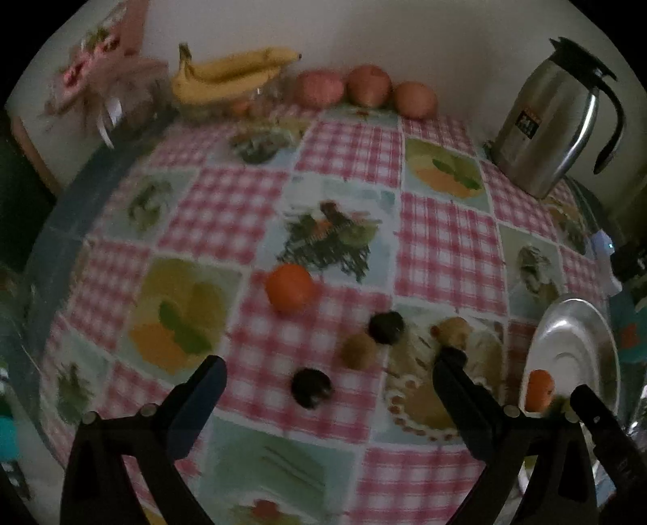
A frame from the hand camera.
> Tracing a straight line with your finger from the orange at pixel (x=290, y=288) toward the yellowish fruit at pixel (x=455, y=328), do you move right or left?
Right.
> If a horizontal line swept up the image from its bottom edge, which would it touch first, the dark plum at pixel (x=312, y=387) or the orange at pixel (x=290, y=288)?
The dark plum.
